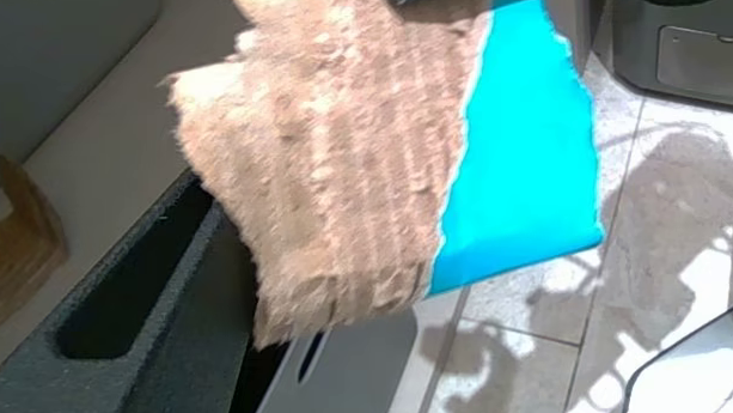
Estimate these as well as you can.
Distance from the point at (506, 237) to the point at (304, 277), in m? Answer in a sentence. Between the point at (304, 277) and the point at (506, 237), the distance is 0.029 m.
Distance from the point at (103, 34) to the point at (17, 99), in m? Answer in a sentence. Between the point at (17, 99) and the point at (103, 34), the distance is 0.075 m.
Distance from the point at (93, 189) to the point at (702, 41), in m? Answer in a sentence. Between the point at (702, 41) and the point at (93, 189), the distance is 0.676 m.
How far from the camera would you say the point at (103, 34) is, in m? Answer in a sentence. The point at (103, 34) has a depth from the camera of 0.584 m.
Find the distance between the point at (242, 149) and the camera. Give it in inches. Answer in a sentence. From where the picture was taken, the point at (242, 149) is about 3.9 in away.
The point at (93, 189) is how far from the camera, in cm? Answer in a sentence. Along the camera's viewing axis, the point at (93, 189) is 56.4 cm out.
